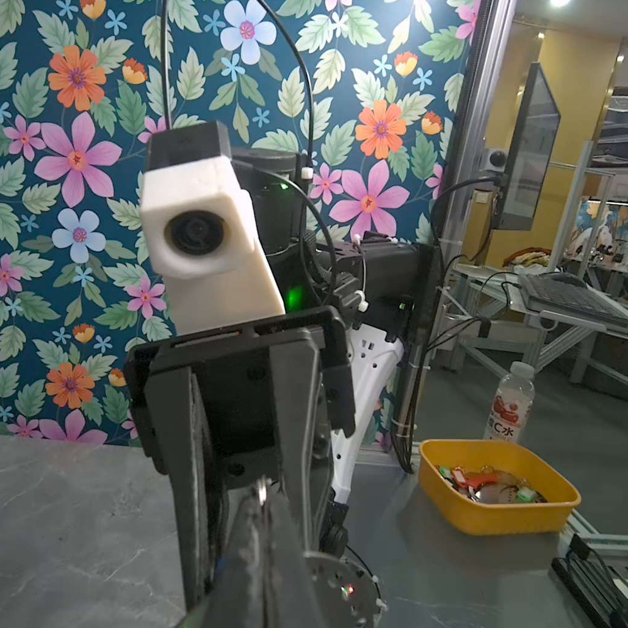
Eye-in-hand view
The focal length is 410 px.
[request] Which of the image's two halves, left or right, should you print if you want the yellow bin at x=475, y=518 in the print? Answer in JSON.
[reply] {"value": "right"}
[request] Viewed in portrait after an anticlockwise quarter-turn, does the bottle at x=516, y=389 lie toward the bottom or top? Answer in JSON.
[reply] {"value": "top"}
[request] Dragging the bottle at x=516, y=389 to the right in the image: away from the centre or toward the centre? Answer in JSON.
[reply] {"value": "away from the centre"}
